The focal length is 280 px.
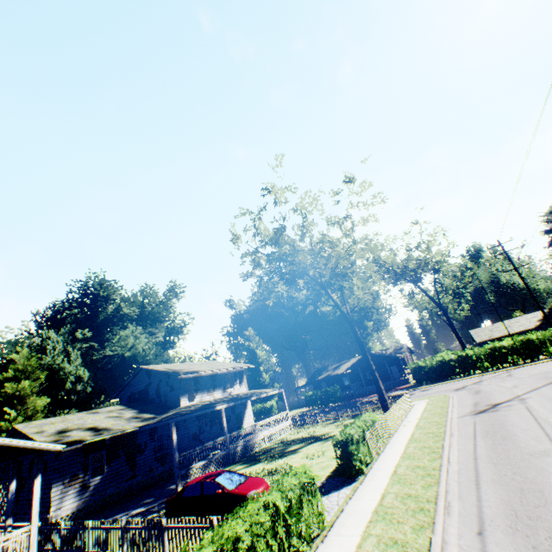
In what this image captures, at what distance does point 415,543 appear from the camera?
274 inches

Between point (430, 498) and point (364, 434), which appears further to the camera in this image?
point (364, 434)

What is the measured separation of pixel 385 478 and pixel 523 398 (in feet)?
44.2

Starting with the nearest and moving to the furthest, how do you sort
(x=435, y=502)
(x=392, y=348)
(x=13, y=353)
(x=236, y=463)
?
(x=435, y=502) < (x=236, y=463) < (x=13, y=353) < (x=392, y=348)

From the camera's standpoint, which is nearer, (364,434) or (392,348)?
(364,434)

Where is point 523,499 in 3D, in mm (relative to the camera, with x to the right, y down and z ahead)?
(6911, 6259, 7719)

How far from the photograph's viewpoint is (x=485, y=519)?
24.1 ft

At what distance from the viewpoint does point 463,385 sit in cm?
2988

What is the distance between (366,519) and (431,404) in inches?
725

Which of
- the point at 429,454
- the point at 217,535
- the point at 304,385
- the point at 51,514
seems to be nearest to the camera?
the point at 217,535

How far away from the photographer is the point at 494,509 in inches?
301

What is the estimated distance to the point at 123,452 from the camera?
811 inches

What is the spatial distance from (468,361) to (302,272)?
2978cm

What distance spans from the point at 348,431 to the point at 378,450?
9.63ft

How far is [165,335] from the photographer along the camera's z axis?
44188 millimetres

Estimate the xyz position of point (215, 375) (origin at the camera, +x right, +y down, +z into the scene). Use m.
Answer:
(-6.82, 11.17, 30.95)

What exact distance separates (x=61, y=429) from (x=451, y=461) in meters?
24.3

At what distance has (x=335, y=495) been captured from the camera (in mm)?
11195

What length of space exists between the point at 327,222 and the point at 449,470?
18.6m

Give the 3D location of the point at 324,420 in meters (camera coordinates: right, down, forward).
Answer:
(5.31, 15.73, 30.05)

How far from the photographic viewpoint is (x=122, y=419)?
22.3 m

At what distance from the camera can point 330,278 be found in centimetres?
2564
